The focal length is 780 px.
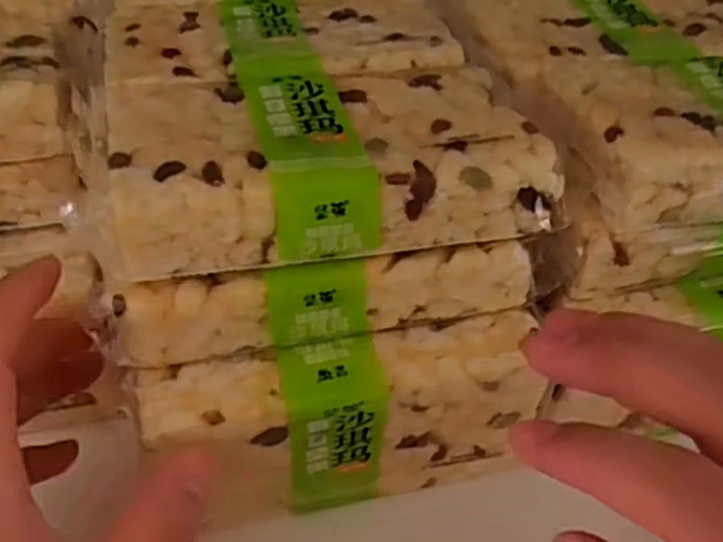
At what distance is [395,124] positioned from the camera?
0.288m

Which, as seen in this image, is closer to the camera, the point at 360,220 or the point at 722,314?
the point at 360,220

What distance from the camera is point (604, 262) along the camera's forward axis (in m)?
0.297

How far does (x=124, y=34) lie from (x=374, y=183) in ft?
0.509

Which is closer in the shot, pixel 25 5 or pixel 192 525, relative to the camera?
pixel 192 525

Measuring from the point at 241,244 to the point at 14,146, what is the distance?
0.119 metres

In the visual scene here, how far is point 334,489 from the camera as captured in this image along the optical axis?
306 millimetres

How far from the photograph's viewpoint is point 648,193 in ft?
0.892

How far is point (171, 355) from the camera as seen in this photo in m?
0.265

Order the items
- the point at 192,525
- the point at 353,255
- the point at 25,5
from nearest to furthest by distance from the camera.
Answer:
the point at 192,525 < the point at 353,255 < the point at 25,5

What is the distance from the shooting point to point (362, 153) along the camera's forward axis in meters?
0.260

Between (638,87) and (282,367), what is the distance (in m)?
0.179

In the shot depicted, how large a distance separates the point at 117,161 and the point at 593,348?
0.161 meters

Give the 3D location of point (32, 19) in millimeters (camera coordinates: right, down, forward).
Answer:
(-152, -116, 358)

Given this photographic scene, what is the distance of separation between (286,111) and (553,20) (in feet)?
0.503

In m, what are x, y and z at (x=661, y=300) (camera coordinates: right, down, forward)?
(0.118, 0.012, 0.307)

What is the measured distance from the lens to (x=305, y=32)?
1.114ft

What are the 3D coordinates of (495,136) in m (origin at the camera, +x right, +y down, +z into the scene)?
(0.048, -0.048, 0.277)

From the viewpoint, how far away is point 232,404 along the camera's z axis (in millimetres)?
260

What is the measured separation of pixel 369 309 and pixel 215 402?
6.2 centimetres

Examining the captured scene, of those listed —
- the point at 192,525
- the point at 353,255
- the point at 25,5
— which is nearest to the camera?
the point at 192,525

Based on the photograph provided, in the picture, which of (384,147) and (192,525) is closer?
(192,525)

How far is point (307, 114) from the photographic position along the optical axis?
0.927ft
